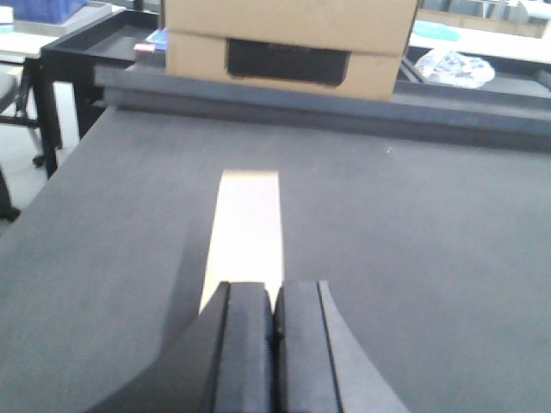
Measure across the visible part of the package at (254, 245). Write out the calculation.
Physical size ≈ 6.8 cm
Endpoints: (210, 238), (282, 250)
Size in the image = √((282 - 210)² + (250 - 238)²) = 73 px
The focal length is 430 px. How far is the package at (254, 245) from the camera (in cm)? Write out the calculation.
Distance from the camera = focal length × physical size / size in the image = 430 × 6.8 / 73 = 40.1 cm
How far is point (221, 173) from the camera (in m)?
0.686
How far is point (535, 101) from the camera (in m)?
1.210
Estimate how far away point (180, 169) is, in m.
0.684
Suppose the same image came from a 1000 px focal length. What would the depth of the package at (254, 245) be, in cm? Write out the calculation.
Distance from the camera = focal length × physical size / size in the image = 1000 × 6.8 / 73 = 93.2 cm
